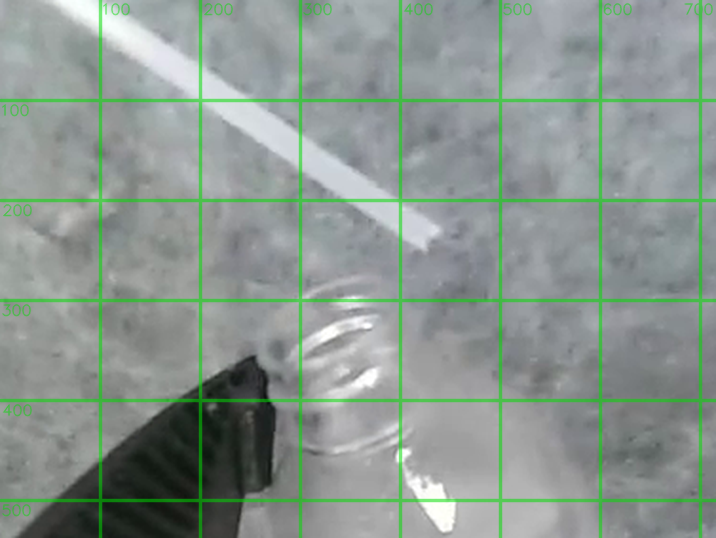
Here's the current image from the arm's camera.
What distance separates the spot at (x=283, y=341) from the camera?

12.2 cm.

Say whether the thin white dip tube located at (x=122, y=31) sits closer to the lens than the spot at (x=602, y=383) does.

Yes.

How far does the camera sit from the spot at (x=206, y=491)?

10.6 cm.

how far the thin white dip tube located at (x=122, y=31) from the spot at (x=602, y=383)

8.6 cm.

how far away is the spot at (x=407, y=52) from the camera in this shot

11.1 cm.

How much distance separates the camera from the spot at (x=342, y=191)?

11.9 cm.

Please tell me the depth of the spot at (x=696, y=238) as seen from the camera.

12.2 cm.

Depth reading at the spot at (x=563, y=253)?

12.3 cm.

